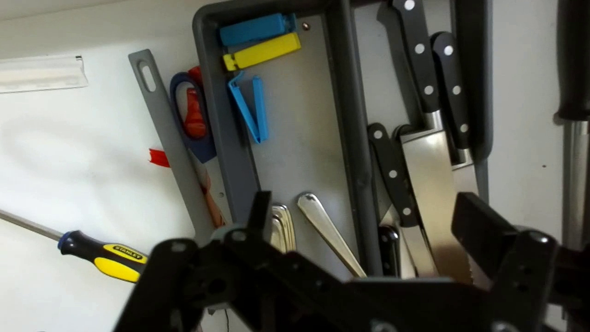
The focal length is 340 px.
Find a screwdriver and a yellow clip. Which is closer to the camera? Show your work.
Screwdriver: at (103, 256), depth ≈ 32.4 cm
Yellow clip: at (263, 50), depth ≈ 27.8 cm
Compare the depths: 27.8 < 32.4
Answer: yellow clip
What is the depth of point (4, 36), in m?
0.288
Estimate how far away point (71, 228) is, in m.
0.341
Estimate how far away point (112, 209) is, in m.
0.336
